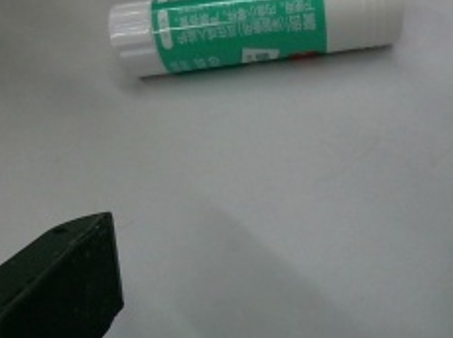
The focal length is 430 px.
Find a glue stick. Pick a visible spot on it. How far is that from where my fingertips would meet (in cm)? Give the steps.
Where the fingertips would meet: pixel (320, 228), depth ≈ 11.2 cm
Glue stick: pixel (331, 12), depth ≈ 13.8 cm
Forward = object depth - fingertip depth = 13.8 - 11.2 = 2.6 cm
Right of the fingertips ≈ 0.6 cm
Down from the fingertips ≈ -6.8 cm
Distance = sqrt(forward^2 + right^2 + down^2) = sqrt(2.6^2 + 0.6^2 + (-6.8)^2) = 7.3 cm
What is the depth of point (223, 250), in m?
0.123
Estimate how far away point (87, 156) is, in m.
0.144
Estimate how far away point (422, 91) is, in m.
0.143
